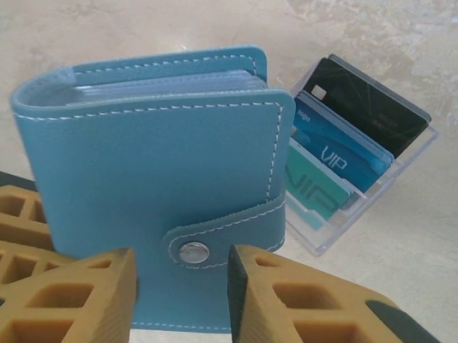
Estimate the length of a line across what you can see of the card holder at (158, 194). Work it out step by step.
True size ≈ 7.1 cm
Edge pixels: (44, 210), (284, 183)
Size in the image = sqrt((284 - 44)^2 + (210 - 183)^2) = 242 px
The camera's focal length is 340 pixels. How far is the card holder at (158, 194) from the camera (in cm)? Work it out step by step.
Depth = focal length * true size / size in the image = 340 * 7.1 / 242 = 10.0 cm
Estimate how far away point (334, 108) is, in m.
0.27
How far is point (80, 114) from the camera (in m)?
0.08
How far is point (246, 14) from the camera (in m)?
0.40
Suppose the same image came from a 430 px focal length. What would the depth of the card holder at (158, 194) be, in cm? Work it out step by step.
Depth = focal length * true size / size in the image = 430 * 7.1 / 242 = 12.6 cm
